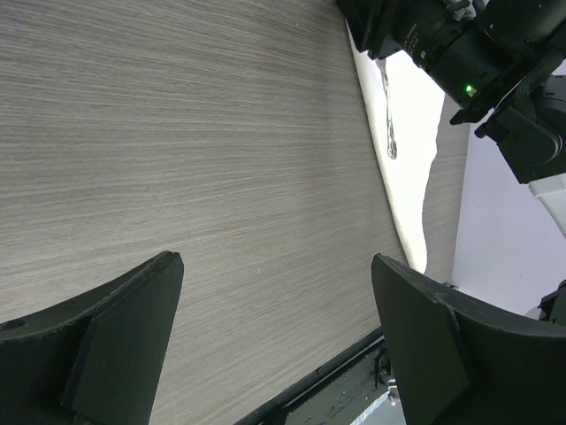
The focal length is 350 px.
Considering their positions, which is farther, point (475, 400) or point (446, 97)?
point (446, 97)

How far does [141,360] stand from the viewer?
0.344 ft

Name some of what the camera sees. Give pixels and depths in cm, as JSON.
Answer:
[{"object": "napkin", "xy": [416, 114], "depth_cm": 57.9}, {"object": "slim silver fork", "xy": [390, 133], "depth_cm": 52.6}]

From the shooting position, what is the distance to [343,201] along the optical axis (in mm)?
474

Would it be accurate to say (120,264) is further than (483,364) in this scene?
Yes

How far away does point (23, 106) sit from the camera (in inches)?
8.42

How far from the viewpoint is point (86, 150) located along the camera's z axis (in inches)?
9.56

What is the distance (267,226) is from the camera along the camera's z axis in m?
0.38

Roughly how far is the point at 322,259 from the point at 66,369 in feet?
1.32

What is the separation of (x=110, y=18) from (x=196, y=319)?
25.7 centimetres

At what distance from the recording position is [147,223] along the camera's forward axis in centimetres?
28.3

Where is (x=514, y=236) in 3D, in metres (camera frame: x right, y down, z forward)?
(0.519, 0.050, 0.774)

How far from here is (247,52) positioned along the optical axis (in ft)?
1.07

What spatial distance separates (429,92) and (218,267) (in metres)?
0.49

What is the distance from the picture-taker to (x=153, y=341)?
11.4cm

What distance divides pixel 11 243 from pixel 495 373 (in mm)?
266

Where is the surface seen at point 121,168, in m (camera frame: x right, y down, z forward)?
(-0.123, -0.035, 0.262)

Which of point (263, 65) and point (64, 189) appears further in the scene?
point (263, 65)
